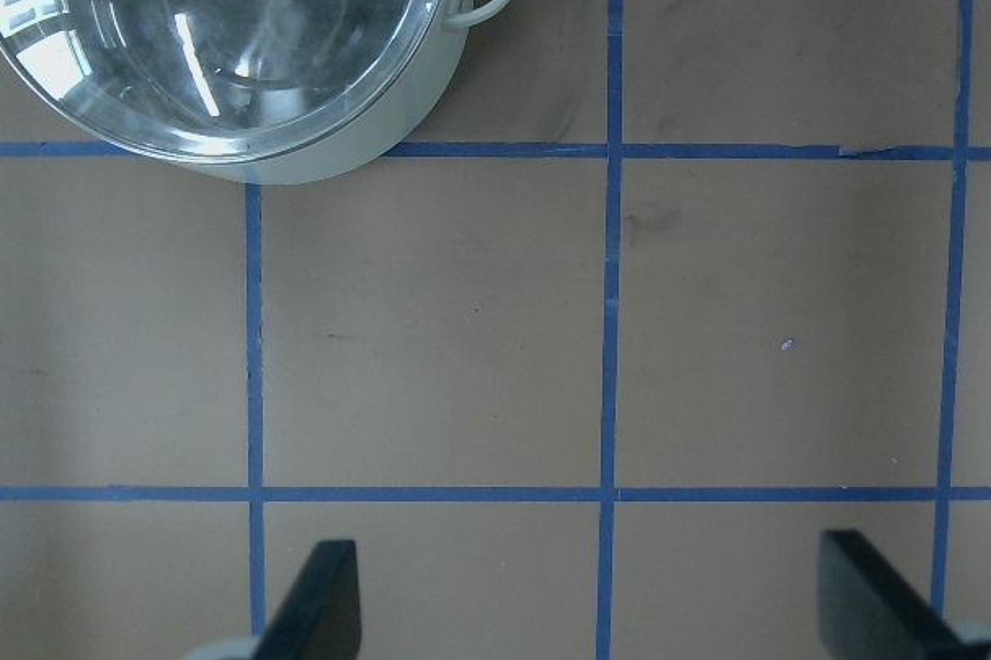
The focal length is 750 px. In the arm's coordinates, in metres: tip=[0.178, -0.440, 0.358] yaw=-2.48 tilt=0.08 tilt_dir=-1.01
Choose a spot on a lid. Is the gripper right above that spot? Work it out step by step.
Lid: at (240, 57)
Going straight down, the gripper lands at: (542, 346)
Offset right in the picture: about -0.171 m
Offset up in the picture: about 0.178 m
Picture right, in the arm's axes = (cos(yaw), sin(yaw)) = (cos(-2.48), sin(-2.48)) = (-0.789, -0.614)
Picture up, in the arm's axes = (-sin(yaw), cos(yaw)) = (0.614, -0.789)
Move = offset right * picture right + offset up * picture up = -0.171 * (-0.789, -0.614) + 0.178 * (0.614, -0.789) = (0.244, -0.035) m
Goal = tip + move = (0.178, -0.440) + (0.244, -0.035) = (0.422, -0.475) m
Length of the move = sqrt(0.244^2 + (-0.035)^2) = 0.246 m
Lined up (within 0.02 m)? 0.246 >= 0.02, so no
